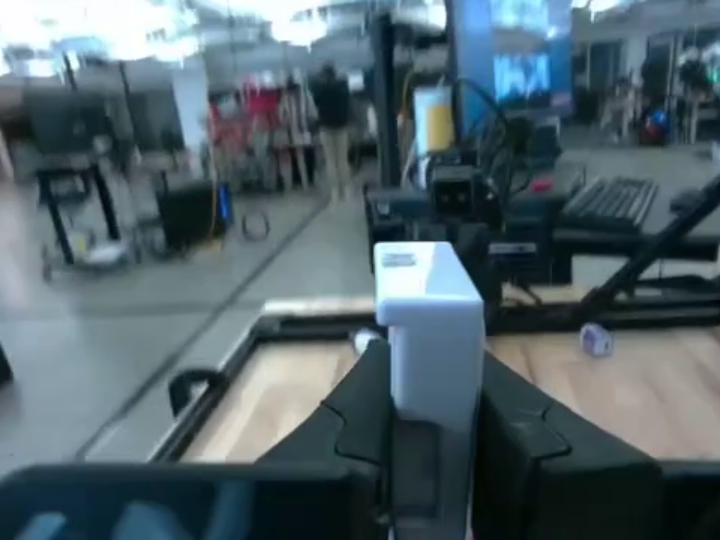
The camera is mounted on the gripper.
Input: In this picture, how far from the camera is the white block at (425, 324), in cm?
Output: around 7.6 cm
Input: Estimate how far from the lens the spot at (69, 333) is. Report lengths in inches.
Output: around 117.2 in
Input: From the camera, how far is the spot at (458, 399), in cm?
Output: around 7.7 cm
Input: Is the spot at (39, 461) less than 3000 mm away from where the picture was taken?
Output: yes
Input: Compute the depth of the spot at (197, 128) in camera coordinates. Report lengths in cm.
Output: around 483.7 cm
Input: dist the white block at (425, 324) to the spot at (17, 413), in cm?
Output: around 273.5 cm
